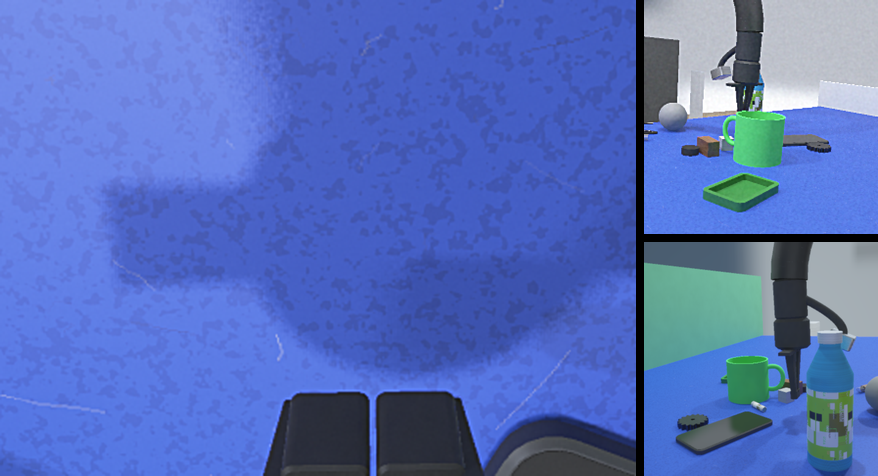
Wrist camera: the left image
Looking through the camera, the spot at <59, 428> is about 6.5 in away.
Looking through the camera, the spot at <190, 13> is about 5.1 in away.
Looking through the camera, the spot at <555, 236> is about 5.6 in away.
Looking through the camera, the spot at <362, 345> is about 6.1 in away.
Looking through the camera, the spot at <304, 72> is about 5.2 in away.
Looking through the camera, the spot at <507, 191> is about 5.5 in away.
